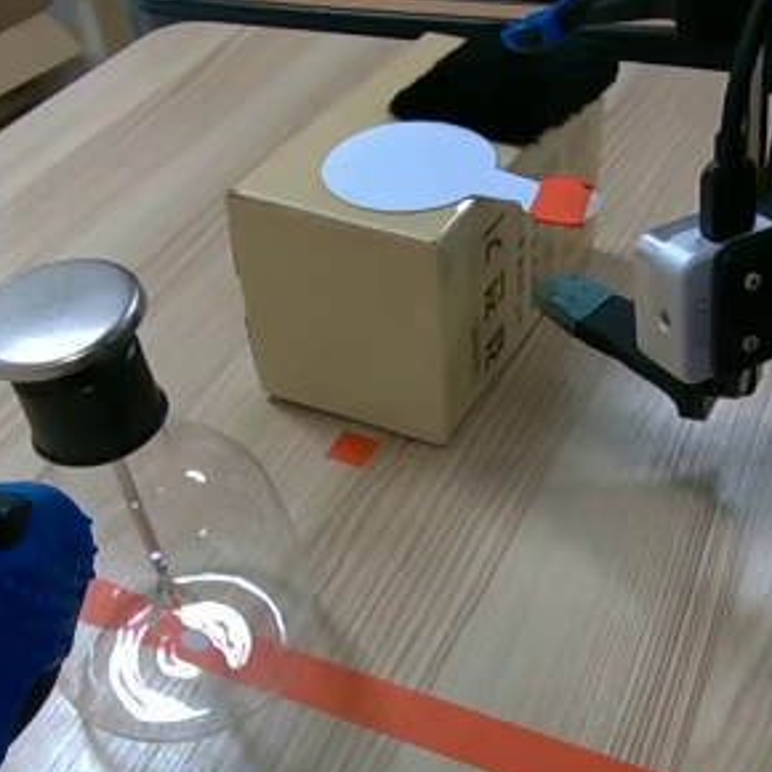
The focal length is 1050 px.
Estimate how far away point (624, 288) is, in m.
0.528
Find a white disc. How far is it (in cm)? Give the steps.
Position in the image: (411, 166)
Edge pixels: (323, 167), (496, 167)
Apparent size = 496 − 323 = 173 px
Actual size ≈ 7.0 cm
Depth = focal length × actual size ÷ apparent size = 1050 × 7.0 ÷ 173 = 42.5 cm
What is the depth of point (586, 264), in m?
0.547
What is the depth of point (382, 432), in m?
0.464
